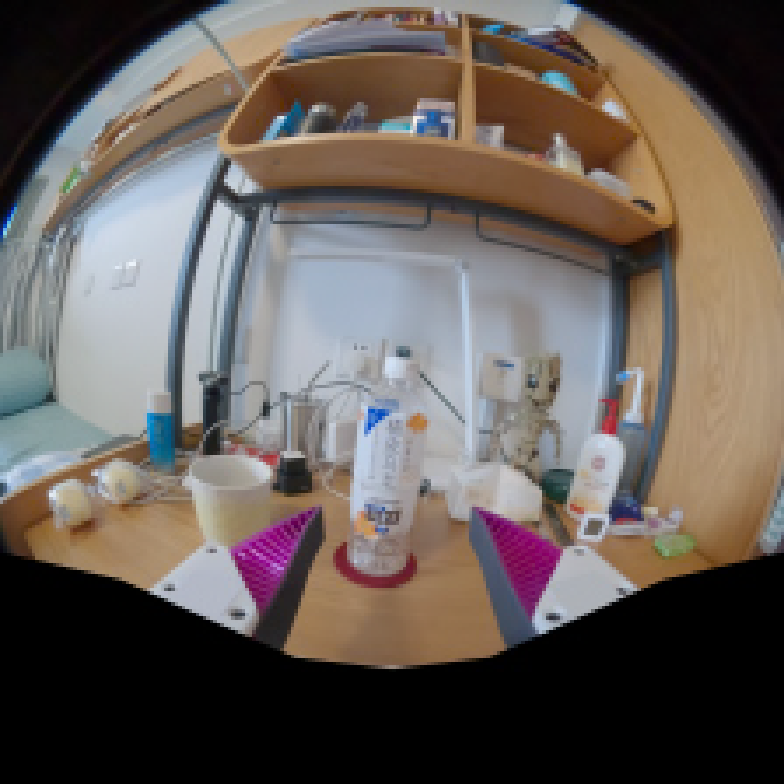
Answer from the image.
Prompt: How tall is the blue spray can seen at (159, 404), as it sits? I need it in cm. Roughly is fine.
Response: 13 cm

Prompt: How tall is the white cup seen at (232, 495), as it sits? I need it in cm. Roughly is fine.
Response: 8 cm

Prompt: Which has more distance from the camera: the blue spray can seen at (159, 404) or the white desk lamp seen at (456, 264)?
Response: The white desk lamp

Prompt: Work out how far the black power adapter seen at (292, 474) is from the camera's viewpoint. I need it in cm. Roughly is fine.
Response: 40 cm

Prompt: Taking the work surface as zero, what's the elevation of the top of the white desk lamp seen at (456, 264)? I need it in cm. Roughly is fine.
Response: 39 cm

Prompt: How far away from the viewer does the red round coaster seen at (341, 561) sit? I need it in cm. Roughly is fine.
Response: 27 cm

